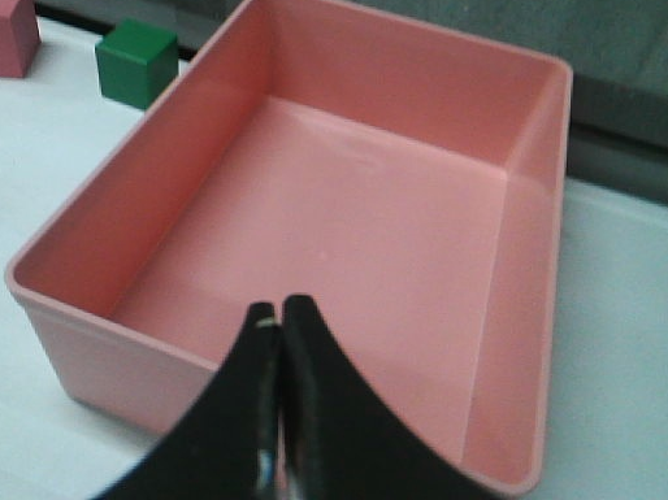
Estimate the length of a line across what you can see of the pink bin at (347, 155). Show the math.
True size ≈ 24.3 cm
Edges: (84, 184), (555, 268)
Size in pixels = √((555 − 84)² + (268 − 184)²) = 478 px
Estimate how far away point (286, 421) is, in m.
0.094
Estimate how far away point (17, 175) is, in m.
0.471
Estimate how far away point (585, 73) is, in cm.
47.3
